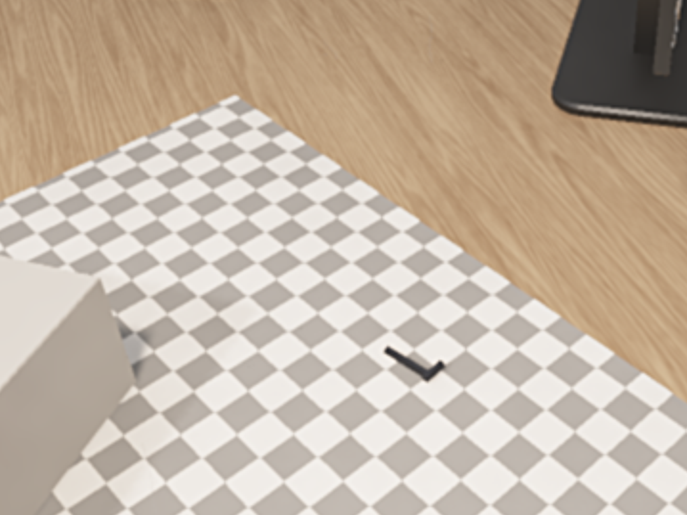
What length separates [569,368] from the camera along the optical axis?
537mm

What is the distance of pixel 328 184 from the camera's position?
679mm

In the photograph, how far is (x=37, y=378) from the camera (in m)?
0.491

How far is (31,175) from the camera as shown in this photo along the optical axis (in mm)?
722

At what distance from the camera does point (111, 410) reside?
0.552 m

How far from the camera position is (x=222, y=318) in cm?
59.6

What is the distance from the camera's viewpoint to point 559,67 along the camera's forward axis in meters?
0.745

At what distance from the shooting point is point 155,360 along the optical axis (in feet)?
1.897
